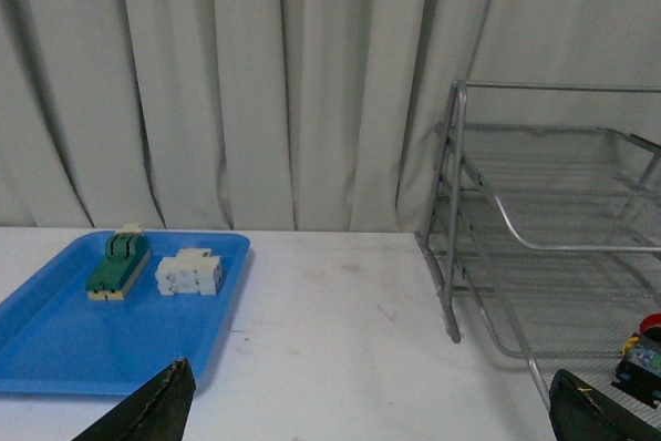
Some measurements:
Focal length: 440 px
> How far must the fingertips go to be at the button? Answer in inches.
13.1
